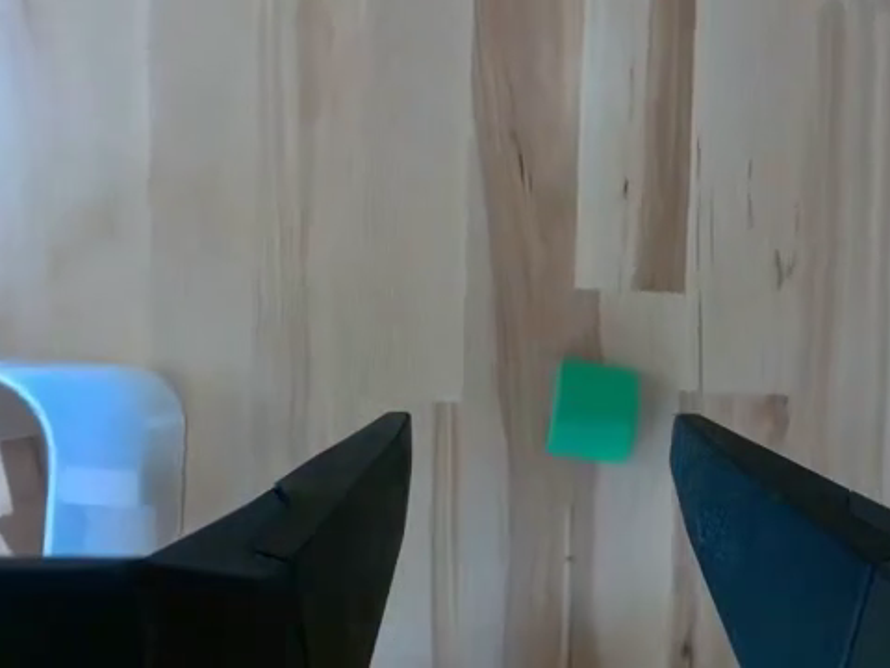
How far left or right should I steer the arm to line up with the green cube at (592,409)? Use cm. Measured left/right from the fingertips, the green cube at (592,409) sits 2.6 cm to the right.
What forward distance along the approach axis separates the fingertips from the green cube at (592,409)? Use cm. The forward offset of the green cube at (592,409) from the gripper's fingertips along the approach axis is 11.1 cm.
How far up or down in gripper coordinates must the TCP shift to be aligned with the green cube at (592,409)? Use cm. The up/down move of the end effector in its own frame that lines it up with the green cube at (592,409) is 4.8 cm down.
